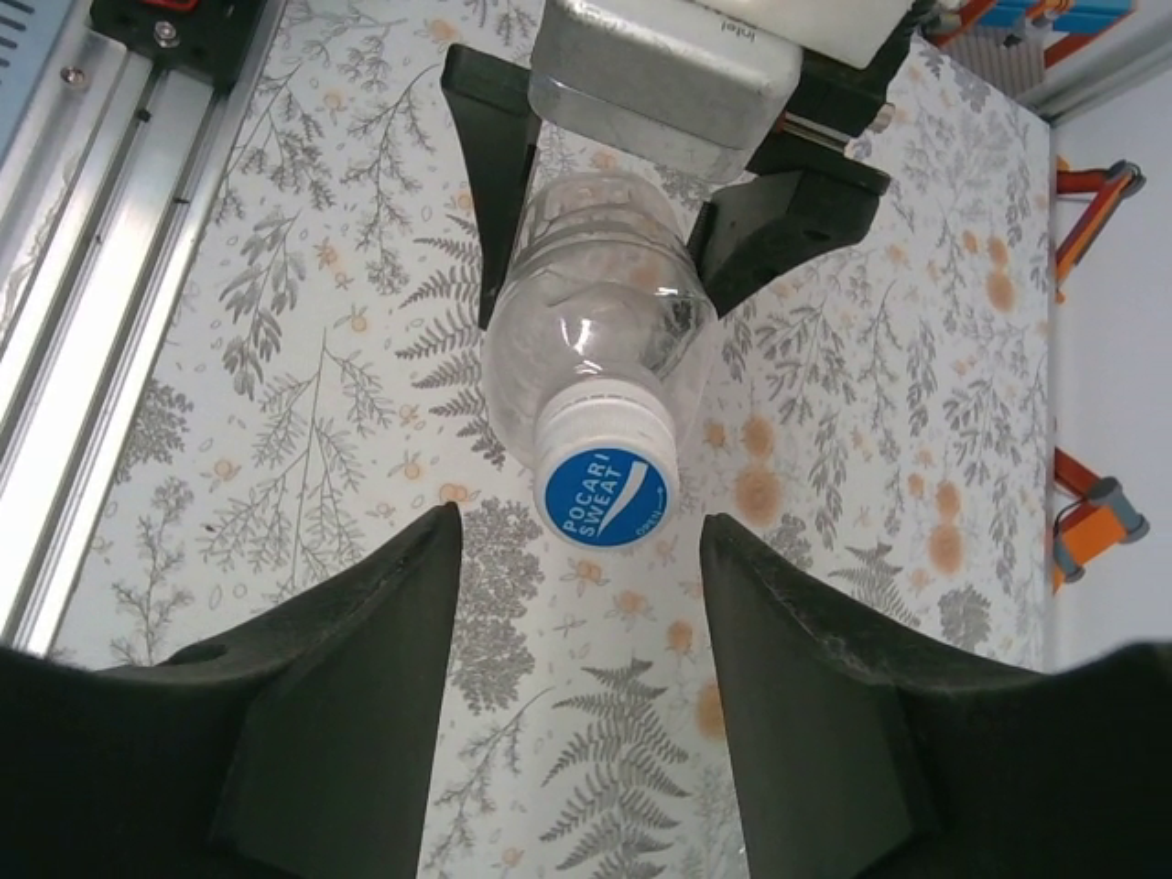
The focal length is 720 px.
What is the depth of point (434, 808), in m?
0.385
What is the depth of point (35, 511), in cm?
33.0
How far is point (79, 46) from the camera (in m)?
0.370
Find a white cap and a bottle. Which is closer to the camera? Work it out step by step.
White cap: at (605, 440), depth ≈ 13.6 cm
Bottle: at (605, 330), depth ≈ 16.3 cm
Depths: 13.6 < 16.3
Closer: white cap
